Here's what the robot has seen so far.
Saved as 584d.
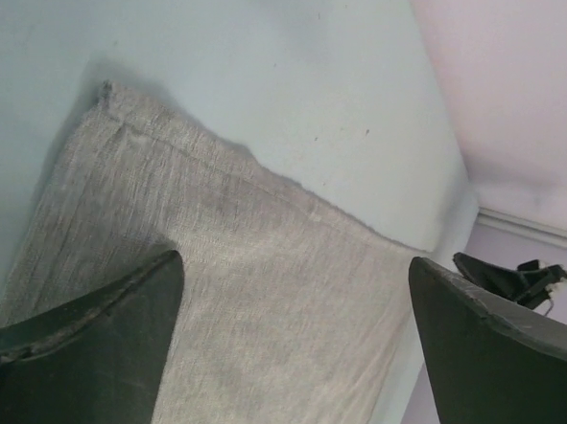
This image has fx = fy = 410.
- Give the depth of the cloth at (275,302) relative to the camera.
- 0.223 m.
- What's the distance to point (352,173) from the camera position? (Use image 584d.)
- The camera is 0.251 m from point (352,173).
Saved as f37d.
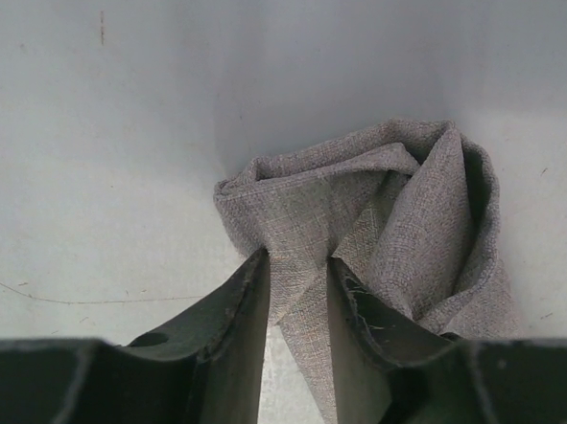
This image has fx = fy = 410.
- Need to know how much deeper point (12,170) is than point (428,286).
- About 0.023 m further away.
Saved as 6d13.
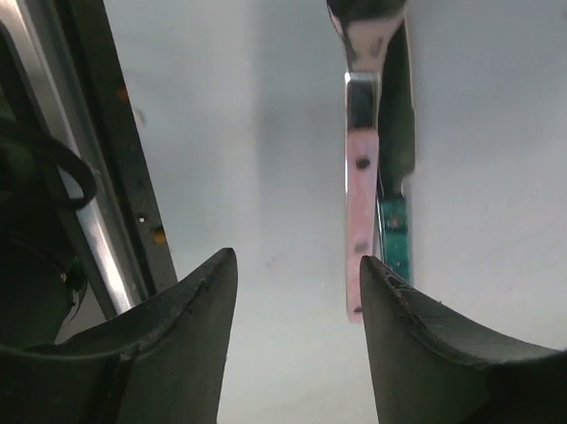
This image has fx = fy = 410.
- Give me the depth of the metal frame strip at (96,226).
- Roughly 0.176 m from the viewpoint.
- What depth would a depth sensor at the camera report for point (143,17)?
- About 0.133 m.
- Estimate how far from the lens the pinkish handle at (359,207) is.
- It's roughly 0.172 m from the lens.
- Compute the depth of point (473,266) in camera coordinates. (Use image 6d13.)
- Close to 0.211 m.
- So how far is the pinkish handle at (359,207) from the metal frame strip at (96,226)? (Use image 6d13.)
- It's about 0.111 m.
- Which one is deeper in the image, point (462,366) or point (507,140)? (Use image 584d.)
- Point (507,140) sits farther back.
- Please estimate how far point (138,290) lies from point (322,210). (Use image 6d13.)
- It comes to 0.099 m.
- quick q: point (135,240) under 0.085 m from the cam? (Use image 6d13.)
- No
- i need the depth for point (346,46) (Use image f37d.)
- About 0.134 m.
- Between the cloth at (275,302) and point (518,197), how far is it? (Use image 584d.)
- I'd say 0.572 m.
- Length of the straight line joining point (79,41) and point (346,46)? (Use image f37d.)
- Approximately 0.084 m.
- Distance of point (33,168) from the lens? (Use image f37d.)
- Roughly 0.150 m.
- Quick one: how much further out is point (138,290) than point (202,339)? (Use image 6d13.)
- My estimate is 0.103 m.
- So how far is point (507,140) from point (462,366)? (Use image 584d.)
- Around 0.414 m.
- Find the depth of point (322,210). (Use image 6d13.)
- It's roughly 0.183 m from the lens.
